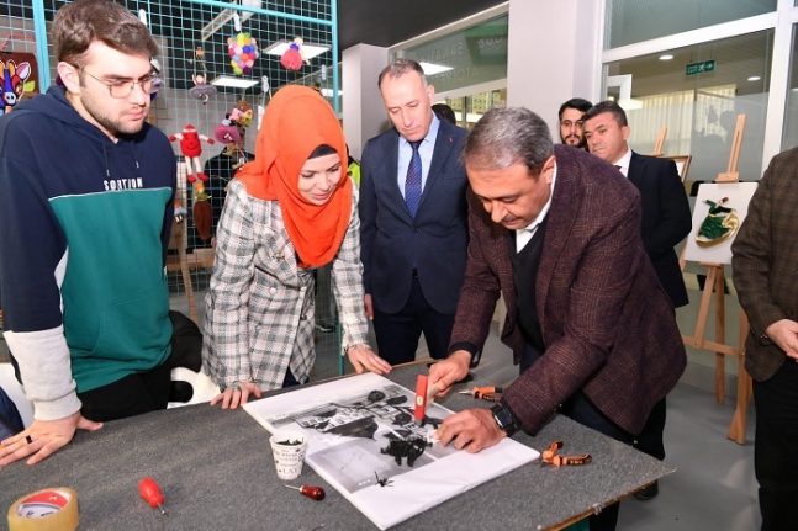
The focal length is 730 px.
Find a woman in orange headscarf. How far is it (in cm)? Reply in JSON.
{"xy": [284, 255], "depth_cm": 187.7}
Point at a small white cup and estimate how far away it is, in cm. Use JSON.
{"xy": [289, 452], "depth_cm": 132.2}
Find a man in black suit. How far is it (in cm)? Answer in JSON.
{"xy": [654, 227], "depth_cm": 294.7}
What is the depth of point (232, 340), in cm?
178.8
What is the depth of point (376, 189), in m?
2.496
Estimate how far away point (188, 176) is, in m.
3.226
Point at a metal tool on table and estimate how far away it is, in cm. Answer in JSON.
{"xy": [561, 460], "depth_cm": 139.8}
